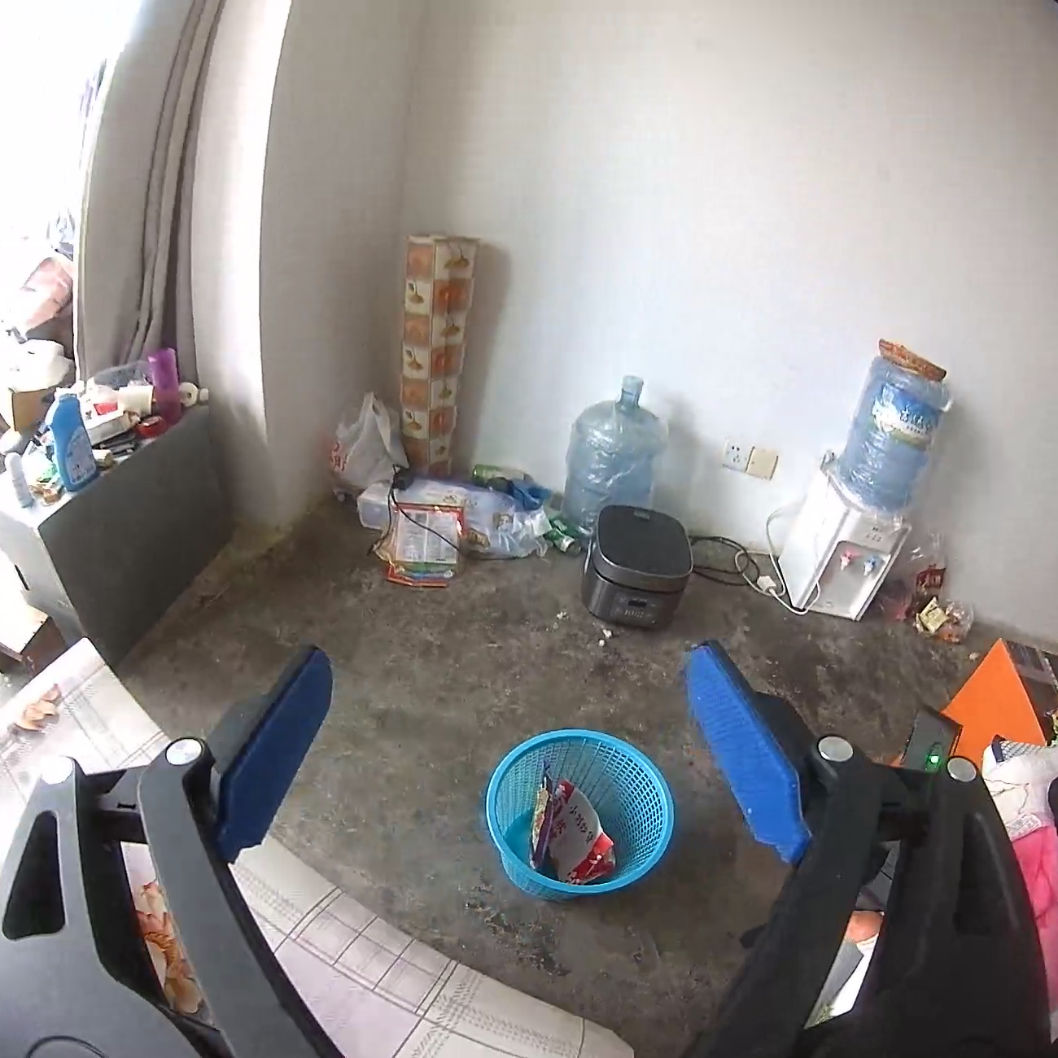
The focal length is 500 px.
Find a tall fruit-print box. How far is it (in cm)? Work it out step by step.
Position in the image: (437, 349)
Opposite edges: (400, 352), (464, 358)
Apparent size = sqrt((464 - 400)^2 + (358 - 352)^2) = 64 px
Physical size ≈ 18.6 cm
Depth = focal length * physical size / apparent size = 500 * 18.6 / 64 = 145.3 cm
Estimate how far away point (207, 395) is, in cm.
106.5
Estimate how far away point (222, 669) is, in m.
0.90
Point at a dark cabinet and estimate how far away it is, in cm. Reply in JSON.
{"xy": [125, 520], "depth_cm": 81.6}
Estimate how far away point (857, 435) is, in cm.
112.1
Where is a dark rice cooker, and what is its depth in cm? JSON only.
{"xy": [636, 567], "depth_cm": 106.1}
